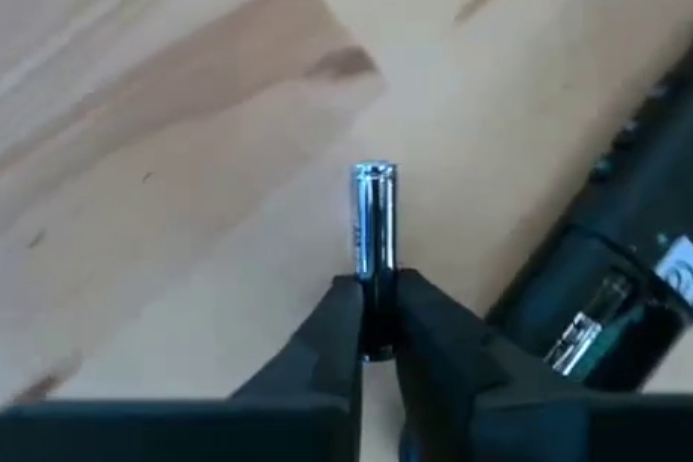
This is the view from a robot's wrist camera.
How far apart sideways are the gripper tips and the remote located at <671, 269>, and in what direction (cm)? Right: 5.4 centimeters
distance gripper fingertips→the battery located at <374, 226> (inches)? Approx. 0.9 inches
